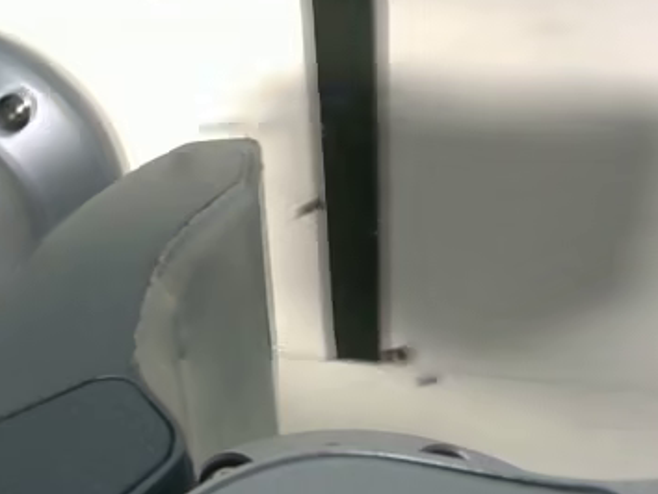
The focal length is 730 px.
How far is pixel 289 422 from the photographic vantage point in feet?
0.953

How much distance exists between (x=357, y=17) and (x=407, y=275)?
0.087m

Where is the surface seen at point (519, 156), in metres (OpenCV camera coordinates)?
(0.053, -0.026, 0.211)

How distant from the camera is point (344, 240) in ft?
0.773

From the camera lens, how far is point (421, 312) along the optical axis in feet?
0.815

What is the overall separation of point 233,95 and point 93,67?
1.74 inches

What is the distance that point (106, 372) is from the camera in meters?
0.073

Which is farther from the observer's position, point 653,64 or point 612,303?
point 612,303

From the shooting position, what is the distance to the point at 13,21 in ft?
0.680

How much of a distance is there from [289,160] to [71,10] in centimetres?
7.8

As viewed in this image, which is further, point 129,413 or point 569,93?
point 569,93

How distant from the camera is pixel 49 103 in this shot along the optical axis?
20.9 centimetres

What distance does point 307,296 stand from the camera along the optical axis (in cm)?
25.2

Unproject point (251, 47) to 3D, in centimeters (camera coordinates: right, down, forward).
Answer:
(-2.2, -5.7, 20.2)

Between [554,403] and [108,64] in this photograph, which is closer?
[108,64]

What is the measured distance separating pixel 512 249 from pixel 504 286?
14 millimetres

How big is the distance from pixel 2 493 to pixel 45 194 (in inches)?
6.63

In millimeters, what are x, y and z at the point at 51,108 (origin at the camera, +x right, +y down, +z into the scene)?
(-84, -42, 209)

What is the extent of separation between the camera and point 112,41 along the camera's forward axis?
0.207 metres

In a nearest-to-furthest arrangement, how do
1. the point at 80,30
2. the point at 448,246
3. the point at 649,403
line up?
the point at 80,30, the point at 448,246, the point at 649,403

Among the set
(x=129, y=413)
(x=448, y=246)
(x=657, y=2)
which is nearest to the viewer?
(x=129, y=413)

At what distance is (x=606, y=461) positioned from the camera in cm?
27.4

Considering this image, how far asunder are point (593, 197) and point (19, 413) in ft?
0.595
